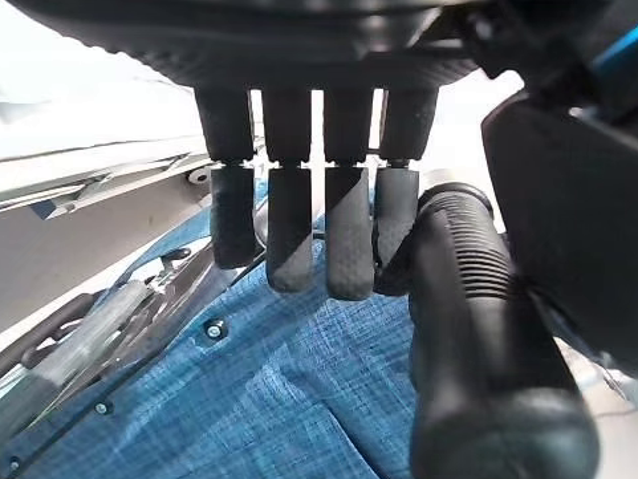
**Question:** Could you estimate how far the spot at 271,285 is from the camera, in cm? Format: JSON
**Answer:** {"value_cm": 12.8}

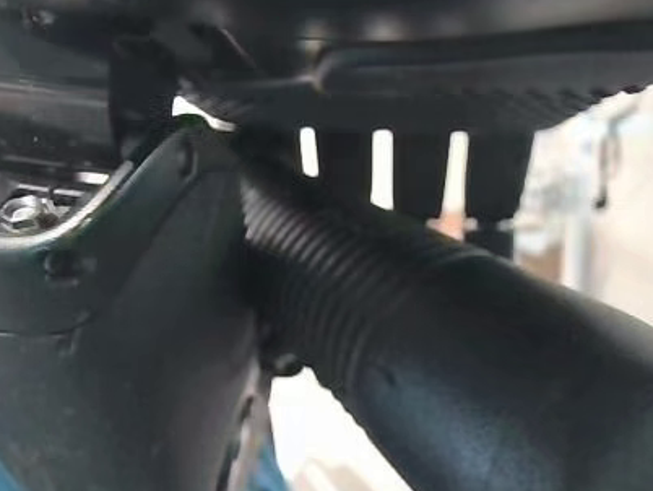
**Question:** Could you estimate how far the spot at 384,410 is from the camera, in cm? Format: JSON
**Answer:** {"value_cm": 6.9}

